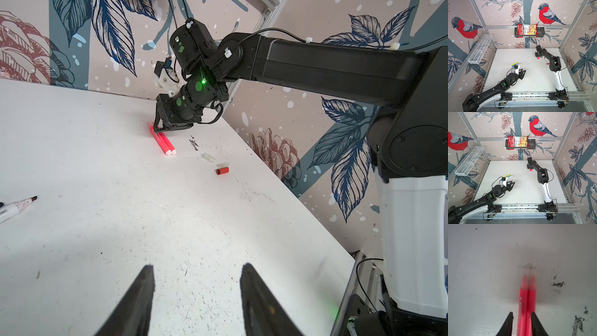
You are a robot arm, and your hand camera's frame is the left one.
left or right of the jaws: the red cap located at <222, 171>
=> right
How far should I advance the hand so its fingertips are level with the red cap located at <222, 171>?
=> 40.0 cm
